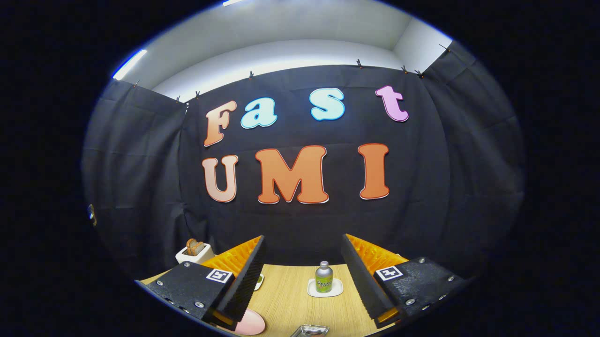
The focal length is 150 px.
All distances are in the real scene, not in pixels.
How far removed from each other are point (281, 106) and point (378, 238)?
0.971 meters

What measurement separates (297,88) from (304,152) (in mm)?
453

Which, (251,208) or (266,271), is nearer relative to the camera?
(266,271)

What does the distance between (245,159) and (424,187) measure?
0.979 meters

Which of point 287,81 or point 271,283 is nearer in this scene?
point 271,283

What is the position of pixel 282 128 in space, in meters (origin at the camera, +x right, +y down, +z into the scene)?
(-0.108, -0.269, 0.748)

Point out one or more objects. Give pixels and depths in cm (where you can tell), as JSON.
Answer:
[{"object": "bench", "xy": [290, 299]}, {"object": "small bottle", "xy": [324, 277], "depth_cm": 38.3}]

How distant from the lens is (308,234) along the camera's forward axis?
0.724m

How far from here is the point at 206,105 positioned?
2.844ft

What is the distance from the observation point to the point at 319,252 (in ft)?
2.343

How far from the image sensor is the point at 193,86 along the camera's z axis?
0.915 m

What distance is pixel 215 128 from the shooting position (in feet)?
2.715

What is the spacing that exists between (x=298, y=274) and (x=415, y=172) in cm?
81.8

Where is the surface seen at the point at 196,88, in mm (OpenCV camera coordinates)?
(-971, -894, 907)

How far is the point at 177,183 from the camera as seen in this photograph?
32.53 inches

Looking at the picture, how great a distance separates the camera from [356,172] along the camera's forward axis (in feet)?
2.266

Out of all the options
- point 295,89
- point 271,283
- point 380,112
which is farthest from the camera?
point 295,89

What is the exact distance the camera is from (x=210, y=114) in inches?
33.30
